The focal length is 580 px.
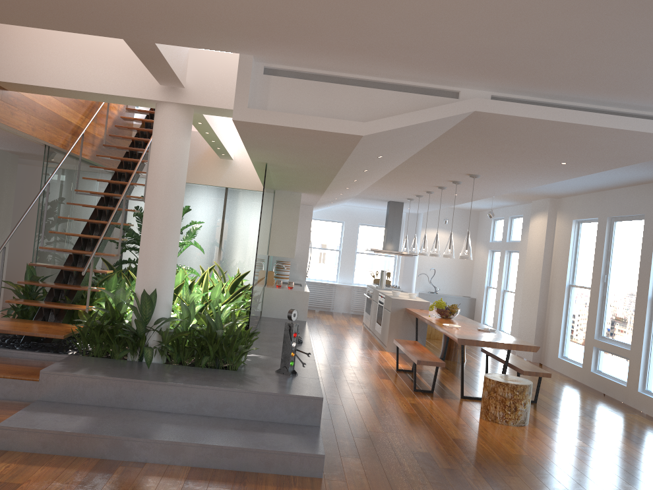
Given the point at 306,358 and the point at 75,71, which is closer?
the point at 75,71

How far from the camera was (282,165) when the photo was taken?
5839 mm

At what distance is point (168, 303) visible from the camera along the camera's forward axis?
16.5ft

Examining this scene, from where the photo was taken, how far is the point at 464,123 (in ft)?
14.3

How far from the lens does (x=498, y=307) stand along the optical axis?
38.3ft

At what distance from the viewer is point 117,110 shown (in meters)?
8.28

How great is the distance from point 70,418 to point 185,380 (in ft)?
2.75

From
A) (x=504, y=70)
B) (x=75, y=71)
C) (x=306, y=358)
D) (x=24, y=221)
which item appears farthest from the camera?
(x=24, y=221)

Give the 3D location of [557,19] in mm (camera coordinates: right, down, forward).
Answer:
(1110, -1083, 2814)

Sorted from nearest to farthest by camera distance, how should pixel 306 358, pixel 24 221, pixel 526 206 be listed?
pixel 306 358 → pixel 24 221 → pixel 526 206

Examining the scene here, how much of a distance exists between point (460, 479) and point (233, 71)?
12.0ft

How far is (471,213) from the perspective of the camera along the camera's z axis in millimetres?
13516

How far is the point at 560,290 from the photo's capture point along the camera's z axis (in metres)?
9.15

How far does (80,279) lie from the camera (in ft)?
19.3

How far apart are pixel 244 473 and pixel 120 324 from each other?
179 cm

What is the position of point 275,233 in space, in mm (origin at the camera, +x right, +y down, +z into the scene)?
(-761, -177, 8699)

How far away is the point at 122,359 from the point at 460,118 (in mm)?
3421

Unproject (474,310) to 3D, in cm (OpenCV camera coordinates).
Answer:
(331, 147, 1310)

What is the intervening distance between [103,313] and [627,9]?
4.60m

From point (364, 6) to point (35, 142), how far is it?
469 centimetres

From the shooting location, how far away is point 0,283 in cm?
526

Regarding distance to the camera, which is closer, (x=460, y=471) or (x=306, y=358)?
(x=460, y=471)
